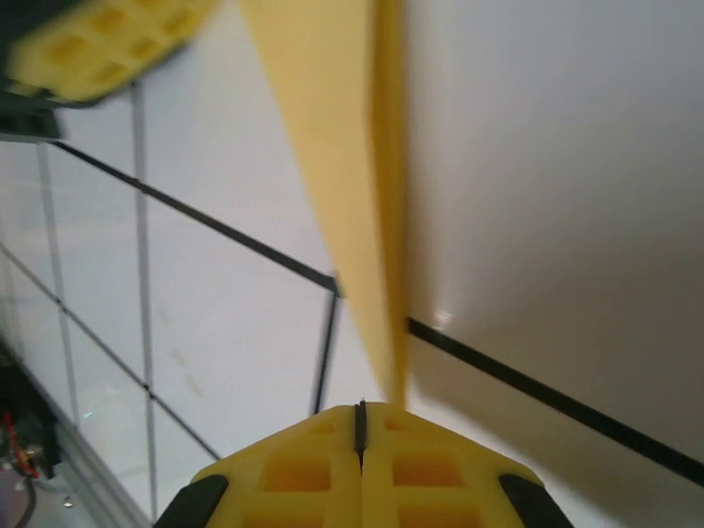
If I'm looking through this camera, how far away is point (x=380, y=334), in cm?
10.4 centimeters.
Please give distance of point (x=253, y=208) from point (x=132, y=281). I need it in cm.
9.4 centimeters.
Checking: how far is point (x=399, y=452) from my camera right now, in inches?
2.8 inches.
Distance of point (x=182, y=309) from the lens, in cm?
16.8 centimeters.
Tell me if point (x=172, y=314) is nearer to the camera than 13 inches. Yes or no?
Yes.
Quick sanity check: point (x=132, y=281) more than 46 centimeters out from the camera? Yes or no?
No.
